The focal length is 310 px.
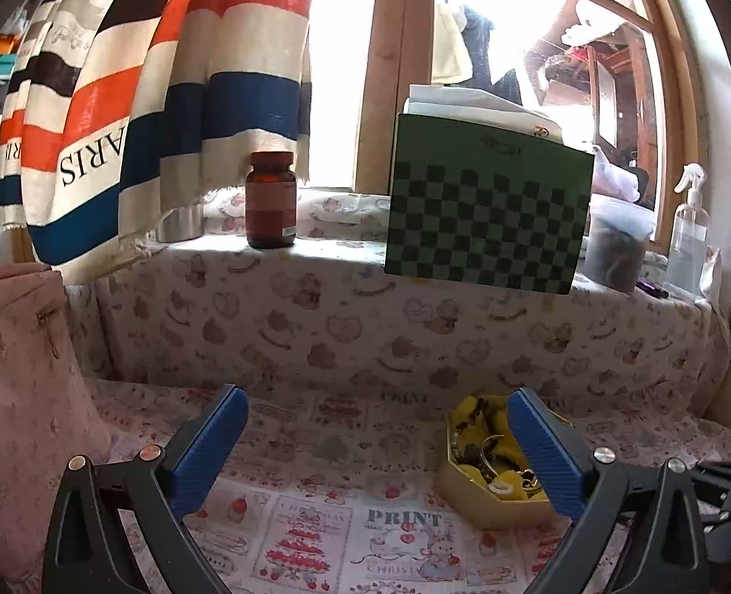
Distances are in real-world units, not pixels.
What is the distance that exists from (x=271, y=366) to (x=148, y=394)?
0.165m

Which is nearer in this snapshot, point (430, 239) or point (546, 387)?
point (430, 239)

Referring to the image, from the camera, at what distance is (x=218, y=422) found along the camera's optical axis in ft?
0.269

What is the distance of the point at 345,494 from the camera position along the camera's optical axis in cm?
19.7

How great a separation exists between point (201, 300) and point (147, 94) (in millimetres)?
230

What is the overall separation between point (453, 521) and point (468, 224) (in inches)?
8.97

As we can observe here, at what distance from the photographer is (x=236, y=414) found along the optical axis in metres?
0.094

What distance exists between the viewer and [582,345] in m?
0.278

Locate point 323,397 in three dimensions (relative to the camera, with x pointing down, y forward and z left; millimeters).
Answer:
(104, 303, 43)

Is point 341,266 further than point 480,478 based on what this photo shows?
Yes

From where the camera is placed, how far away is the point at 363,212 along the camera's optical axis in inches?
14.61

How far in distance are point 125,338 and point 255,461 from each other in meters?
0.283

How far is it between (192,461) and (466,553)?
0.615 feet

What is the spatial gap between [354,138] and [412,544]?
0.488 m

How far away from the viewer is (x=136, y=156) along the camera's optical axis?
0.197 m

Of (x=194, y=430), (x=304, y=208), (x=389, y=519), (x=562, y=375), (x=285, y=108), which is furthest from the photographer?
(x=304, y=208)

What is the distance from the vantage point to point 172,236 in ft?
1.081

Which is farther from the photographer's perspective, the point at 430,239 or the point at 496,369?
the point at 496,369

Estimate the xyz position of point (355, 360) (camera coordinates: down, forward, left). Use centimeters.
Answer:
(6.6, 31.6, 1.0)

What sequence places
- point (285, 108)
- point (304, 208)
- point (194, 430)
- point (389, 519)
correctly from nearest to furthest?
1. point (194, 430)
2. point (389, 519)
3. point (285, 108)
4. point (304, 208)

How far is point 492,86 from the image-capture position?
2.066 ft

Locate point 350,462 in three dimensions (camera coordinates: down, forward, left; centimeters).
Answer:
(13.9, 23.2, 1.3)

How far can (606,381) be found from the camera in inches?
11.47
